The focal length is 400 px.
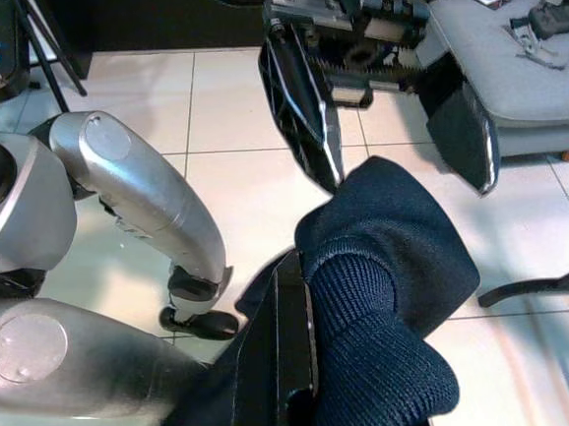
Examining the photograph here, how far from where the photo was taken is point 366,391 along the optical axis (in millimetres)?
65

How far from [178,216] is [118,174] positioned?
9.0cm

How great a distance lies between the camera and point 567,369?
880 mm

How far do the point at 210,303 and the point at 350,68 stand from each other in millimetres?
534

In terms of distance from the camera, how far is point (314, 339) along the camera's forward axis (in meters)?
0.075

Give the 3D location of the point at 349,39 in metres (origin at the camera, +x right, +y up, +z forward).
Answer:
(0.029, 0.077, 0.176)

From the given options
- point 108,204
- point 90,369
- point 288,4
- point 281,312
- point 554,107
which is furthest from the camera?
point 554,107

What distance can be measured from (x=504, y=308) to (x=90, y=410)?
0.917m

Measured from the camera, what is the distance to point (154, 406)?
37.2 centimetres

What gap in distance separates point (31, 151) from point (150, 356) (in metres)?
0.205

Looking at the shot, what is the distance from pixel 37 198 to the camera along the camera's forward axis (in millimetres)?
304

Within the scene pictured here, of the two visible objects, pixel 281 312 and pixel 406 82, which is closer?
pixel 281 312

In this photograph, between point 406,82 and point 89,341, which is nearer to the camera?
point 406,82

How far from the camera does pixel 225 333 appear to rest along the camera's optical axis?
2.736 ft

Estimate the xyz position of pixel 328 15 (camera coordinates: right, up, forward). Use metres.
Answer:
(0.019, 0.085, 0.170)

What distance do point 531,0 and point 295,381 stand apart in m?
1.197

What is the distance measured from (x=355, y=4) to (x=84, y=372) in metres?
0.317

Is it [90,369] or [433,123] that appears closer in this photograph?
[433,123]

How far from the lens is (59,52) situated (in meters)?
1.081

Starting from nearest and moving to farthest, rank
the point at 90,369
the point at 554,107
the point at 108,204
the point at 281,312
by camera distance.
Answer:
the point at 281,312, the point at 90,369, the point at 108,204, the point at 554,107

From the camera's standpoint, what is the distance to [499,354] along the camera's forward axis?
88.9cm

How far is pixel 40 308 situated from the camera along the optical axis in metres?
0.302

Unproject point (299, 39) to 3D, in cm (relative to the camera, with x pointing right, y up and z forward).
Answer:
(0.6, 7.2, 16.4)
